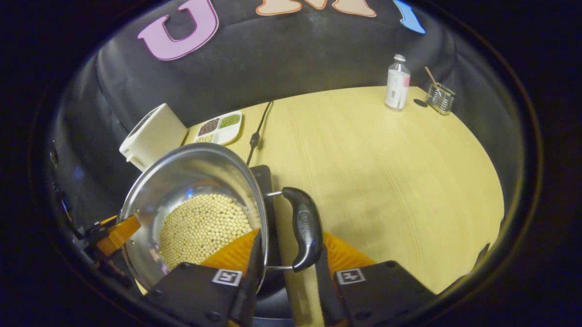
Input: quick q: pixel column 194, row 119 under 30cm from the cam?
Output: no
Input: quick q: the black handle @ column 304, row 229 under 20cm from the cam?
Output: yes
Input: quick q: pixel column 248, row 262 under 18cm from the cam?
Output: yes
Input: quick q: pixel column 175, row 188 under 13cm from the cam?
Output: no
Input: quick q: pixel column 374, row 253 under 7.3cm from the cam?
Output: no
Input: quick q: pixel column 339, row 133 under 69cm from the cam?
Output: yes
